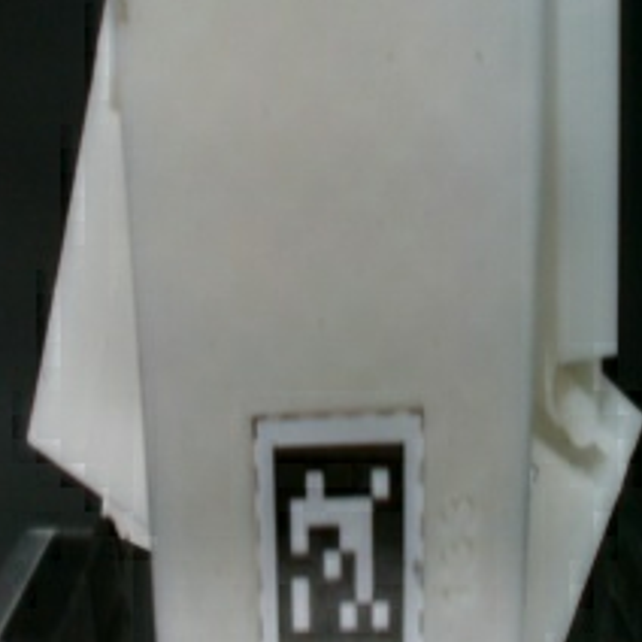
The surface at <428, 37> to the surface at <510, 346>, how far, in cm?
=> Approx. 2.7 cm
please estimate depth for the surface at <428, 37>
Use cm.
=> Approx. 6.0 cm
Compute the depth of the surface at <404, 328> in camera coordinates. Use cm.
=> Approx. 6.7 cm
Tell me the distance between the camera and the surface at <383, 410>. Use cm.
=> Approx. 7.0 cm
